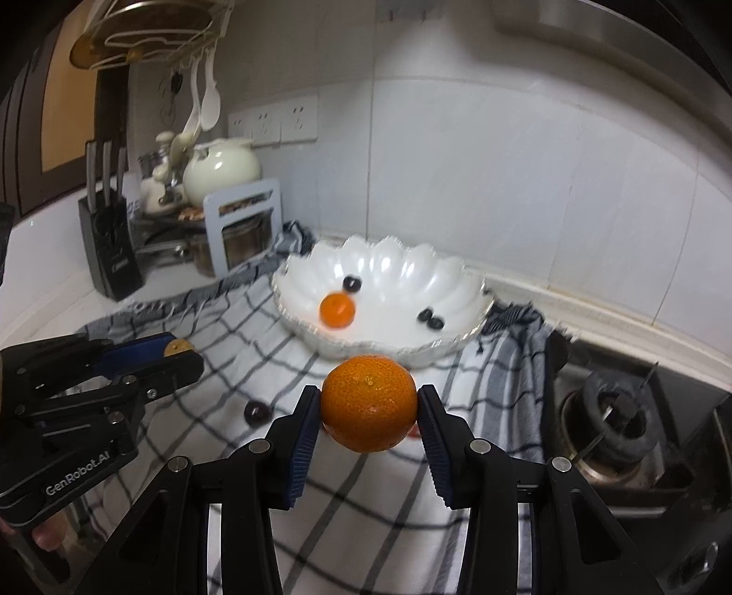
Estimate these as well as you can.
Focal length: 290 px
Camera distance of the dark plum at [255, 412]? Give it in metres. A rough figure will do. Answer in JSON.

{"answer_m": 0.23}

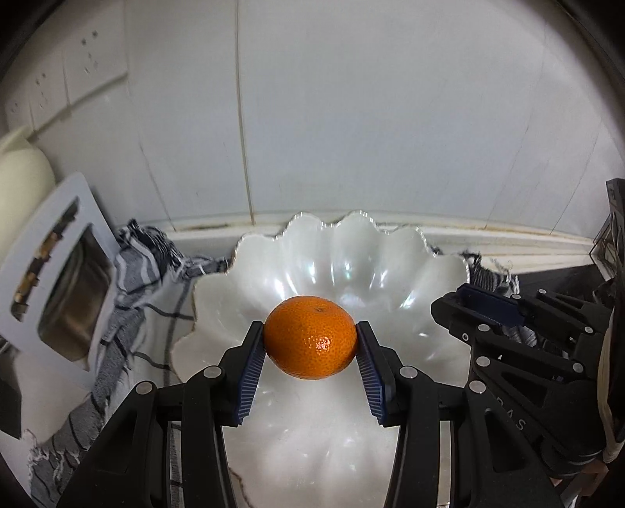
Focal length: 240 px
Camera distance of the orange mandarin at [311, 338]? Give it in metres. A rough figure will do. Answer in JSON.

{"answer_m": 0.10}

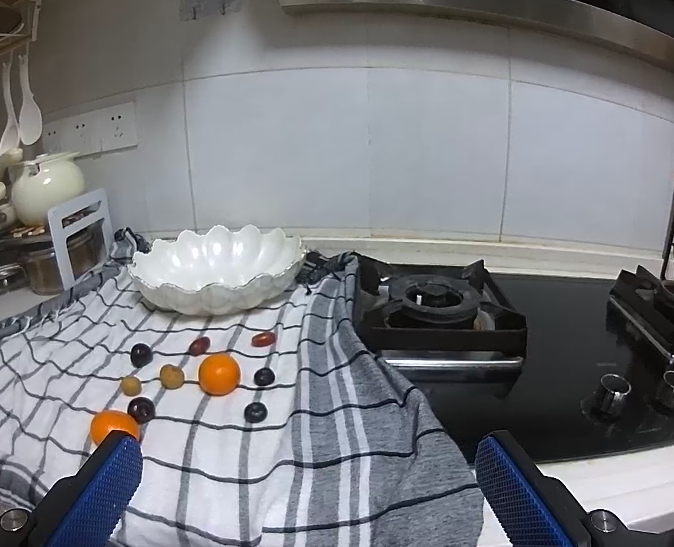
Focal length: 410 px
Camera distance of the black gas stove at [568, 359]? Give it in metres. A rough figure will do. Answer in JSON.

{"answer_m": 0.45}

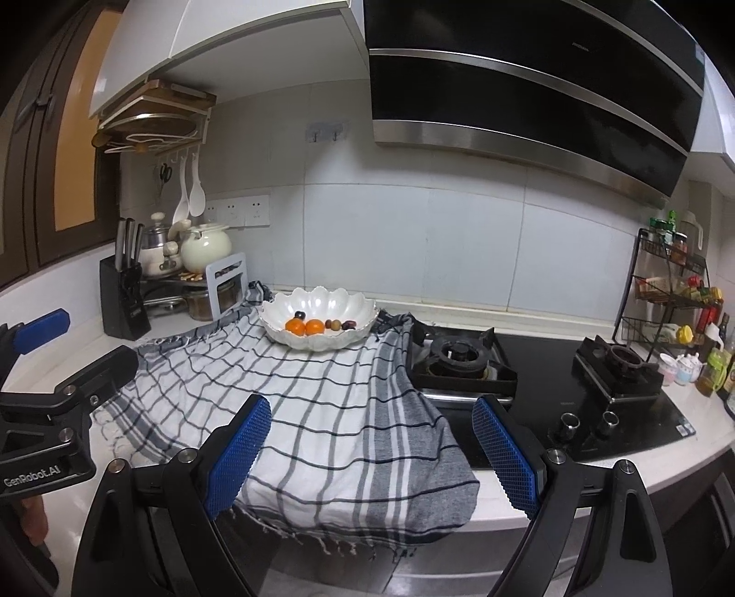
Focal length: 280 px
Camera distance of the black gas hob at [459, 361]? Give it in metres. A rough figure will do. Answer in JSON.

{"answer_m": 0.52}

